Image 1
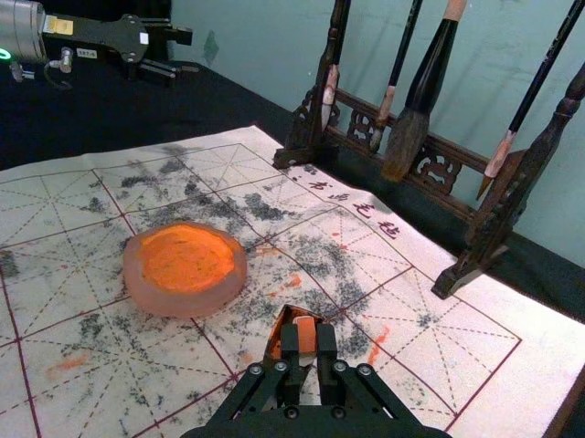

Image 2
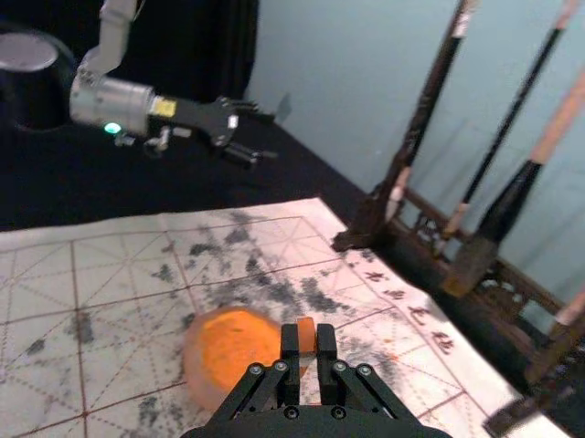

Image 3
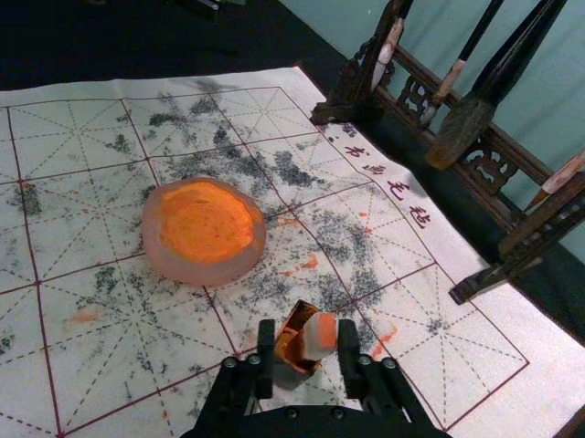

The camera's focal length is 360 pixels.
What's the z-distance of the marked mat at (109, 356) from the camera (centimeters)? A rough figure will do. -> Approximately 21 centimetres.
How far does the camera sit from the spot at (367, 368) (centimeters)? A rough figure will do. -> Approximately 14 centimetres.
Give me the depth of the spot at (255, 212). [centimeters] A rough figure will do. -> Approximately 29 centimetres.
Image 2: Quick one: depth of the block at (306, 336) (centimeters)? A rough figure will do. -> Approximately 15 centimetres.
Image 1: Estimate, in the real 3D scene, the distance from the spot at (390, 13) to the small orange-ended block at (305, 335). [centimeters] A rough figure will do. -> Approximately 46 centimetres.
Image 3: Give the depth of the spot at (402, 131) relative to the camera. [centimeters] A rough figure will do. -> Approximately 46 centimetres.
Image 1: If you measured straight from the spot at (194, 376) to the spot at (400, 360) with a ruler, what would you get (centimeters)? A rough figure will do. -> Approximately 14 centimetres.
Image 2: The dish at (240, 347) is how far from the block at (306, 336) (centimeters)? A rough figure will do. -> Approximately 17 centimetres.
